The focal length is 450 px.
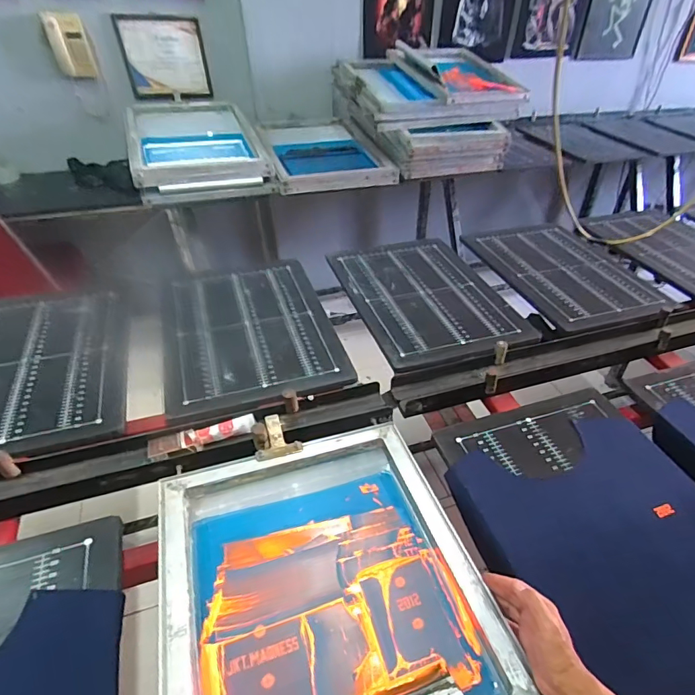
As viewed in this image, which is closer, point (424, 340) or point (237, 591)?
point (237, 591)

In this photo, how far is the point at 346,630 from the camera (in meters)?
0.55

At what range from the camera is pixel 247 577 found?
24.44 inches

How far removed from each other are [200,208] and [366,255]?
3.846 feet

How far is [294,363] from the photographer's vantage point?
3.304 ft

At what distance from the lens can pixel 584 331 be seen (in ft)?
3.60

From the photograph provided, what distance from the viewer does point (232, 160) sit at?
5.458 feet

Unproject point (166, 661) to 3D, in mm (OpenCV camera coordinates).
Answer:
(-215, 378, 514)

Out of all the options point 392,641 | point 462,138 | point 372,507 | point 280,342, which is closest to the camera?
point 392,641

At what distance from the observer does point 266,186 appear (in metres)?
1.72

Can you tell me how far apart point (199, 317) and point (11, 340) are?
40.9 cm

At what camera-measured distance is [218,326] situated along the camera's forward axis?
1117 mm

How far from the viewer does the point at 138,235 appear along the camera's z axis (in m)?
2.05

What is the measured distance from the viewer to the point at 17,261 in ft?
6.13

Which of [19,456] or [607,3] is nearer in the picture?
[19,456]

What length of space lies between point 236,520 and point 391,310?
0.66 metres

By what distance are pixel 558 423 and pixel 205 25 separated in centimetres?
200.7

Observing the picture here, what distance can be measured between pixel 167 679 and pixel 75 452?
48.5 centimetres

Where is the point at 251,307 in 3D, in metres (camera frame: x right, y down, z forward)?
(-0.231, -0.087, 1.190)

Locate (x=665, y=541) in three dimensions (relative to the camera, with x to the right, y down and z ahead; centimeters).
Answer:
(52.3, 31.8, 65.4)

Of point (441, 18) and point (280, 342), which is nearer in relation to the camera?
point (280, 342)

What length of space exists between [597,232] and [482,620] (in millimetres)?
1472

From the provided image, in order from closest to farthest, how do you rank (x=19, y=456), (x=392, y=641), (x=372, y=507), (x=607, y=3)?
1. (x=392, y=641)
2. (x=372, y=507)
3. (x=19, y=456)
4. (x=607, y=3)
